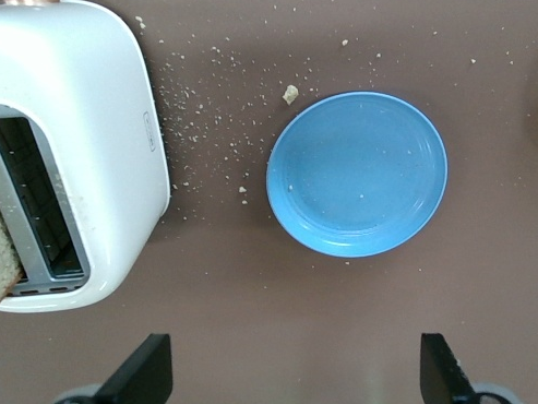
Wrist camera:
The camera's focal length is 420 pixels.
Q1. How much do the fingers need to go left or right to get in line with the blue plate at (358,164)? I need it in centimetres. No need to be exact. Spell it out.
A1. Right five centimetres

Q2. The toaster: nearer than 50 centimetres to the end effector's fingertips?
A2. Yes

Q3. If we only count the gripper's forward direction, how far is the blue plate from the fingertips? I need it in centimetres. No need to be exact. Spell it out.
A3. Thirty-one centimetres

